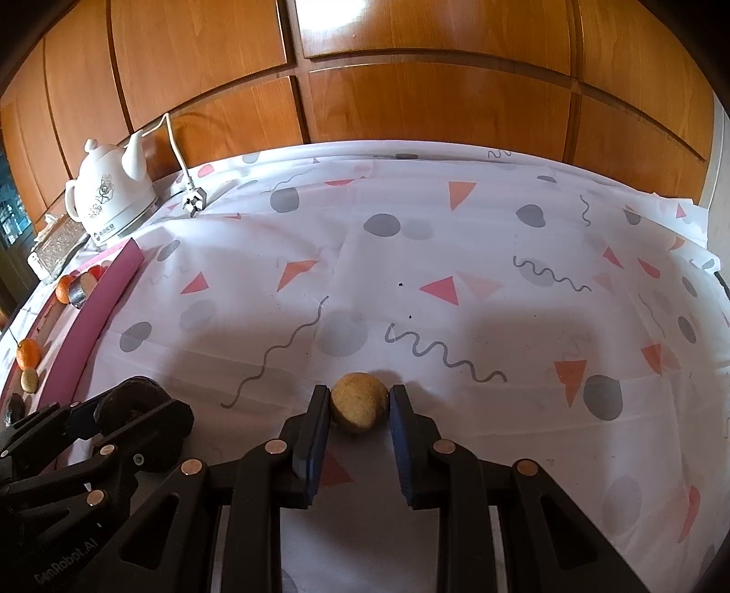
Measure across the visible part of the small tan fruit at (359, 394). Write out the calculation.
Physical span ≈ 2.5 cm
Endpoints: (359, 372), (359, 434)
Span in the image = 434 − 372 = 62 px
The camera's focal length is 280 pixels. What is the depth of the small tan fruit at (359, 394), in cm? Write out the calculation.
Distance from the camera = focal length × physical span / span in the image = 280 × 2.5 / 62 = 11.3 cm
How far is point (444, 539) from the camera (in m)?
0.048
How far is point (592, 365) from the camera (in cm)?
11.7
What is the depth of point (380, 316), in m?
0.159
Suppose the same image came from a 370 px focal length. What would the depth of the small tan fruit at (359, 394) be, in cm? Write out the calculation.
Distance from the camera = focal length × physical span / span in the image = 370 × 2.5 / 62 = 14.9 cm
